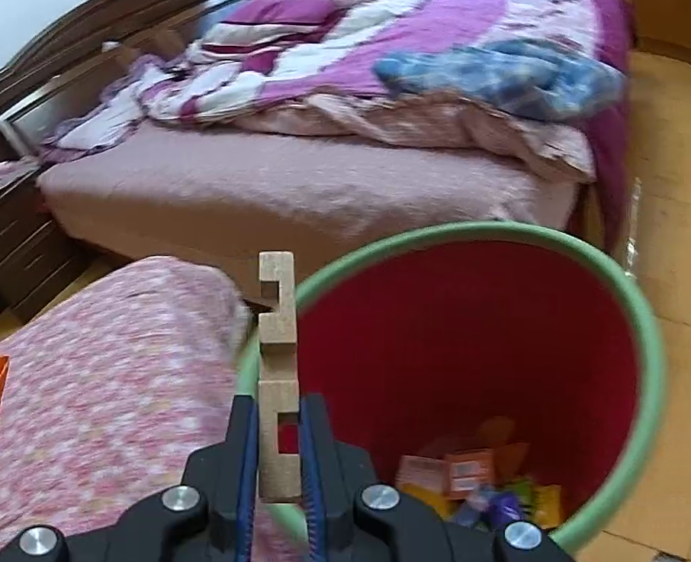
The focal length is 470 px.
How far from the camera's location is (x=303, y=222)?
2.499 feet

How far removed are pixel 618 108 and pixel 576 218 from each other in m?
0.254

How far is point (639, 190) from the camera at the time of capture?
1.193 meters

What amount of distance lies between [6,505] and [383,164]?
2.159 ft

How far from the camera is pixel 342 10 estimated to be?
152.4 centimetres

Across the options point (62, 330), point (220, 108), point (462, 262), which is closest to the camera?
point (462, 262)

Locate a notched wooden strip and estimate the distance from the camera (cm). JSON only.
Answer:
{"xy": [277, 370], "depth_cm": 13.1}

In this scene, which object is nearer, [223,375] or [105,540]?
[105,540]

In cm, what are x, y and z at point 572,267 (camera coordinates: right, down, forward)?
(14.8, -0.9, 27.8)

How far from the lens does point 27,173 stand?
1575 millimetres

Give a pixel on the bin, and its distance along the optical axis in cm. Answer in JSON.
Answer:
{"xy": [647, 339], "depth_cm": 20.9}

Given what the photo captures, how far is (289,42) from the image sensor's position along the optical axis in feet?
4.990

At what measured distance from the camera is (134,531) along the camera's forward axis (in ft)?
0.205

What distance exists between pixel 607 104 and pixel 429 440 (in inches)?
22.49

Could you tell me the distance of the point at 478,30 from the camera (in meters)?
1.065

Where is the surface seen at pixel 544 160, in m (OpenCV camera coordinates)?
(0.264, -0.155, 0.563)

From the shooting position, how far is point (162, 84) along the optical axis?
1.783 meters

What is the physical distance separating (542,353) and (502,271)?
0.077 meters

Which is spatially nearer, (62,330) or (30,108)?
(62,330)
